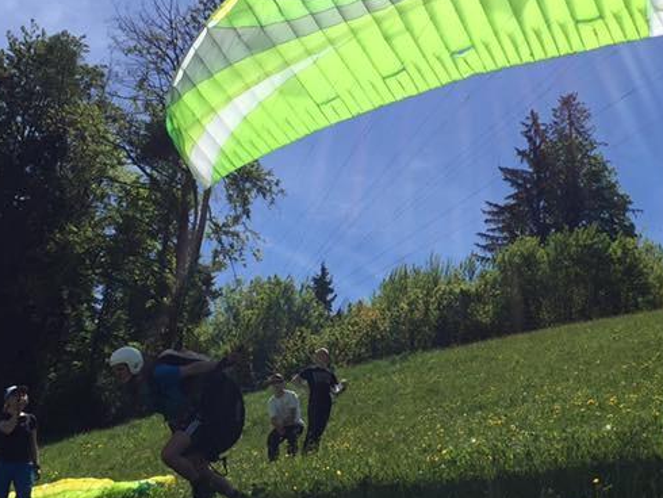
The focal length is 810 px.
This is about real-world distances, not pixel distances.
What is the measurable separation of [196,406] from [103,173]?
30297 millimetres

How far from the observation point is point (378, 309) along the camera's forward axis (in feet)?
135

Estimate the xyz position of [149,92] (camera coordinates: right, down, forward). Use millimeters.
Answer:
(-7673, -6722, 35967)

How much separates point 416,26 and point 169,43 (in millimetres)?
27583

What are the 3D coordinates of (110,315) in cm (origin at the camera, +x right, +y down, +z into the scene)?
(-931, 282, 3649)

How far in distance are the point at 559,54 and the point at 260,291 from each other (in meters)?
56.6

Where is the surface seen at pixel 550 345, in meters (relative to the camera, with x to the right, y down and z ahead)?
(5.90, 2.61, 21.52)

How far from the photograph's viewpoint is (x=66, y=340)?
3545 cm

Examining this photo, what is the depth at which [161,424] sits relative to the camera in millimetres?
23759

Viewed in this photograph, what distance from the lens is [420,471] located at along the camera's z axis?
282 inches

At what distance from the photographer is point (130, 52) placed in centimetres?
3462

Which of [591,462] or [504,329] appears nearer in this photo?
[591,462]

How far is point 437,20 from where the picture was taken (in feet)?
26.6

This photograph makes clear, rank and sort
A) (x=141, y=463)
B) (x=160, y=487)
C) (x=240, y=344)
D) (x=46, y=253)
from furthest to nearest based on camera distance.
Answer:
(x=46, y=253), (x=141, y=463), (x=160, y=487), (x=240, y=344)

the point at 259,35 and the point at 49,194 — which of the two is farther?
the point at 49,194

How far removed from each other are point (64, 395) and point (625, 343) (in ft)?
74.2

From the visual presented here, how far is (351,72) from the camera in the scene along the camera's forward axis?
8.48 meters

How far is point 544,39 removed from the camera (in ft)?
26.7

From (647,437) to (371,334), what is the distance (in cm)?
3286

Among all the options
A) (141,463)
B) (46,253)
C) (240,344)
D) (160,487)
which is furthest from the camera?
(46,253)

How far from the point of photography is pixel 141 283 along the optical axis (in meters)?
36.7

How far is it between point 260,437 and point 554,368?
253 inches
